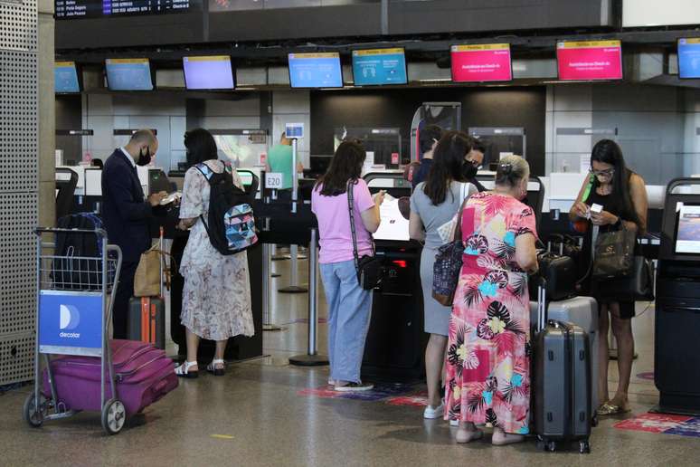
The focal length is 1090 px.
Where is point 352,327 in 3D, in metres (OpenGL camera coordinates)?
(0.01, -0.59, -6.86)

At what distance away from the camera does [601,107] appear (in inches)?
628

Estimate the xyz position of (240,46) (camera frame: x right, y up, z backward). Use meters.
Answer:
(-1.56, 2.66, -15.45)

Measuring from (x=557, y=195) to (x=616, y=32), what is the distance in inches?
161

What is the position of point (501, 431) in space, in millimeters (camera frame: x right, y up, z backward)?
(779, -1016, -5586)

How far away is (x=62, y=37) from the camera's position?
16.5 meters

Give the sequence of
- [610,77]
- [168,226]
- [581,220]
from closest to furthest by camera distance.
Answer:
[581,220]
[168,226]
[610,77]

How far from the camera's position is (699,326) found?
20.5 ft

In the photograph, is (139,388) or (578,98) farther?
(578,98)

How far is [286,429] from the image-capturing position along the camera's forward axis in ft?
19.4

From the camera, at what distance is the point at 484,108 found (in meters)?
17.0

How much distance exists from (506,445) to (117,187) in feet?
10.2

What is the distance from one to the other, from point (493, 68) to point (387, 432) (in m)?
8.49

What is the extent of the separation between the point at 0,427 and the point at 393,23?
30.7 feet

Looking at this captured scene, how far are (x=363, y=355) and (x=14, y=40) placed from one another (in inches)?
120

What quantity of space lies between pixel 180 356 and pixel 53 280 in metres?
2.06

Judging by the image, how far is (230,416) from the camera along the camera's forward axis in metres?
6.23

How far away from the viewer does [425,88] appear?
17375mm

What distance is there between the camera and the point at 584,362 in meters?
5.38

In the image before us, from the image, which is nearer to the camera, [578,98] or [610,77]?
[610,77]

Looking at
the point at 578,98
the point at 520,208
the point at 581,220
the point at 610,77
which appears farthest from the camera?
the point at 578,98

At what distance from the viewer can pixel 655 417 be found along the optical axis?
6242mm

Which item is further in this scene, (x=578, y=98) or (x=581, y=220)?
(x=578, y=98)
